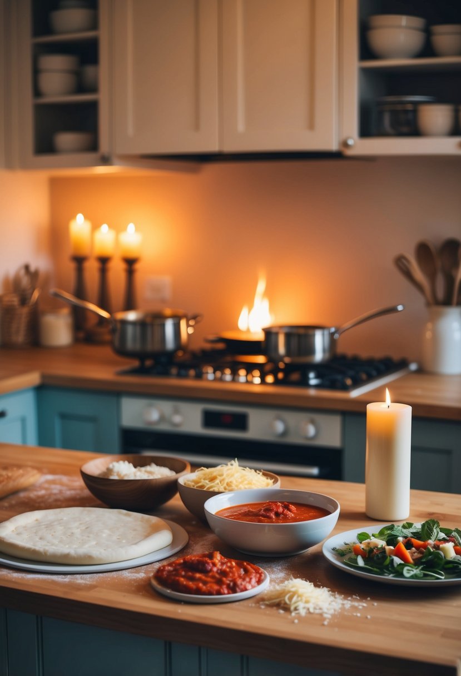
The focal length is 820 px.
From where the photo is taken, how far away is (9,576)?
116 centimetres

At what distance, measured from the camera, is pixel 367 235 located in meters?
3.03

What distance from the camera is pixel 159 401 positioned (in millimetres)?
2682

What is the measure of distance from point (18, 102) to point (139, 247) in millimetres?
738

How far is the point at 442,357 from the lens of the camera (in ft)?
9.02

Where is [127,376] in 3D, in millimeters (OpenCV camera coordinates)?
(-349, 129, 2766)

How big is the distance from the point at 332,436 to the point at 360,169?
1100 millimetres

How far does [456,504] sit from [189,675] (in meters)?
0.63

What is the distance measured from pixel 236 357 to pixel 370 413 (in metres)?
1.64

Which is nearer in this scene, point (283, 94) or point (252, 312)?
point (283, 94)

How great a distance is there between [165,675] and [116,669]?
0.25ft

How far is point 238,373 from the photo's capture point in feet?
8.87

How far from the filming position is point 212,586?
3.54 feet

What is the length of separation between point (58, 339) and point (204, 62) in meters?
1.29

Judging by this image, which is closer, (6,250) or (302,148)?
(302,148)

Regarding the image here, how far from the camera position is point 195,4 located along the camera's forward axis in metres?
2.81

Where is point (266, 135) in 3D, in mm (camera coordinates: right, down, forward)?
(119, -674, 2730)

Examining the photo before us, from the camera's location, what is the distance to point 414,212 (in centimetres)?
295

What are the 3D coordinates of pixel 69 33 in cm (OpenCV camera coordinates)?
(-61, -116, 313)

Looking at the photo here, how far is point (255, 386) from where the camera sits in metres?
2.58
